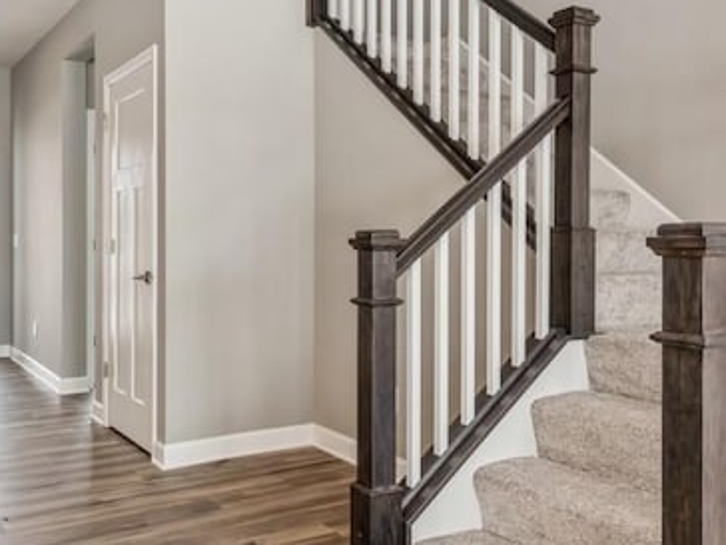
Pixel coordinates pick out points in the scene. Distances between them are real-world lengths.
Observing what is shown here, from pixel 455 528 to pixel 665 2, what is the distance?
2.35m

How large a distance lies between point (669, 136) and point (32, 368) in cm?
499

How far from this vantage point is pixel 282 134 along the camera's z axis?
156 inches

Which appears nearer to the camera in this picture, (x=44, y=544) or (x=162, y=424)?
(x=44, y=544)

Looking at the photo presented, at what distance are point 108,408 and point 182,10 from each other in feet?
7.47

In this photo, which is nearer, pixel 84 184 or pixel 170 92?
pixel 170 92

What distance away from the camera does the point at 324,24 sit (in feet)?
13.0

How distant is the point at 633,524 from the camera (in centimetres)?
204

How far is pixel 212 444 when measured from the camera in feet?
12.5

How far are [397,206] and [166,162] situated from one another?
112 cm

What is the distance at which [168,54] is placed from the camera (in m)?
3.62

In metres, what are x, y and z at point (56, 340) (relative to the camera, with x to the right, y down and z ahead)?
(-2.19, 0.48, 5.54)

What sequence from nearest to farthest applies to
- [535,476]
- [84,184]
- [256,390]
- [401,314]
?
[535,476] < [401,314] < [256,390] < [84,184]

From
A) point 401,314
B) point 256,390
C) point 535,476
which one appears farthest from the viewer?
point 256,390

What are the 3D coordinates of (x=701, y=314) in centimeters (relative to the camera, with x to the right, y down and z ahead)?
(63, 8, 151)

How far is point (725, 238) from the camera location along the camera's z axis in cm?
151

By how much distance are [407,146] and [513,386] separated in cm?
128

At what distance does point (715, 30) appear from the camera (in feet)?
10.4

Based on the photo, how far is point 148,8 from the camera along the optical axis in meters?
3.84

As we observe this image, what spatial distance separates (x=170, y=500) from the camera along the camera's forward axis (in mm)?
3237

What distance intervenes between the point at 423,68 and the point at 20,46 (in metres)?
4.09

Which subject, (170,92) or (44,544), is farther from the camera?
(170,92)

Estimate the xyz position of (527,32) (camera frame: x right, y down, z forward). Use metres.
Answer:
(0.58, -0.85, 2.78)
